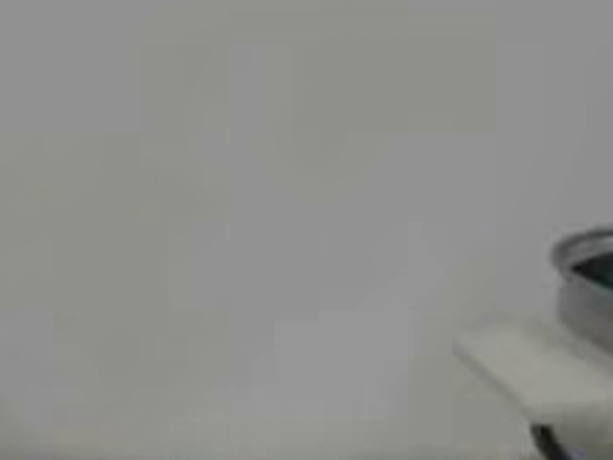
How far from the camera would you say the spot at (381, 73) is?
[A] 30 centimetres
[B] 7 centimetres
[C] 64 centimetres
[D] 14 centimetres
[C]
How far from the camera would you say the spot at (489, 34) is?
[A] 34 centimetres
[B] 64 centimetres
[B]
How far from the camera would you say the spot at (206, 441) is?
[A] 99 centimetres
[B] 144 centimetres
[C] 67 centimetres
[C]
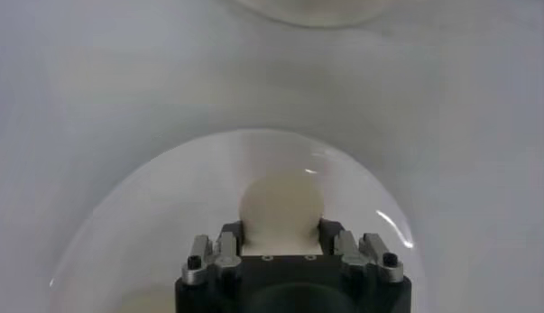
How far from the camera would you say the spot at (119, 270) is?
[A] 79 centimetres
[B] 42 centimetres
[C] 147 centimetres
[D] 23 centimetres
[D]
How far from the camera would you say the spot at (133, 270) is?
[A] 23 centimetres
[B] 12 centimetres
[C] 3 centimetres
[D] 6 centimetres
[A]
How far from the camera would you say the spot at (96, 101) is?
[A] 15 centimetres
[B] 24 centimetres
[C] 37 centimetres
[B]
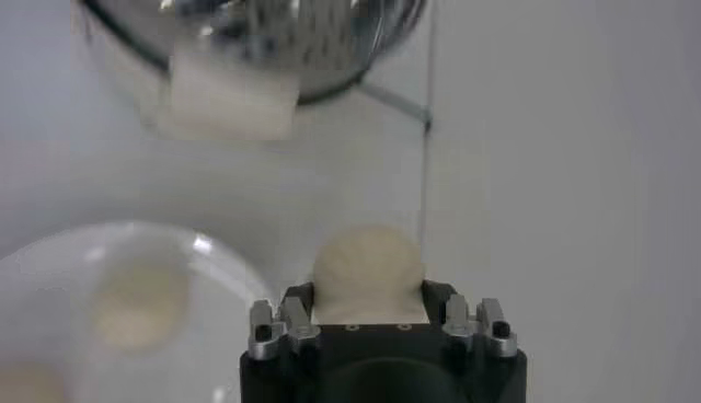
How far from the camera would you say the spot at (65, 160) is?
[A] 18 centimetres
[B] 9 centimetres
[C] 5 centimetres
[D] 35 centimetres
[D]
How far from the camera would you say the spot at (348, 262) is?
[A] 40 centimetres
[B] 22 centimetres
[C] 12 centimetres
[B]
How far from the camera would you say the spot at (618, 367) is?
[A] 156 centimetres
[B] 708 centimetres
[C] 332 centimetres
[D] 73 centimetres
[D]
